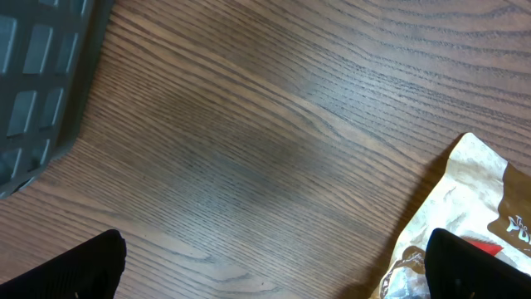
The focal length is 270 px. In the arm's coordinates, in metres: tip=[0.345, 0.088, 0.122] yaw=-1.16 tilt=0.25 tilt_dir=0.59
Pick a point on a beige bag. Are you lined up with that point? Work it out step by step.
Beige bag: pixel (476, 204)
Spot straight below the gripper: (272, 158)
Error right in the picture ≈ 0.150 m
Error up in the picture ≈ -0.024 m
Picture right, in the arm's axes = (cos(yaw), sin(yaw)) = (cos(-1.16), sin(-1.16)) = (0.399, -0.917)
Picture up, in the arm's axes = (-sin(yaw), cos(yaw)) = (0.917, 0.399)
Move = error right × picture right + error up × picture up = 0.150 × (0.399, -0.917) + (-0.024) × (0.917, 0.399) = (0.038, -0.147) m
Goal = tip + move = (0.345, 0.088) + (0.038, -0.147) = (0.383, -0.059) m
Length of the move = √(0.038² + (-0.147)²) = 0.152 m
Lined up (within 0.02 m)? 0.152 ≥ 0.02, so no
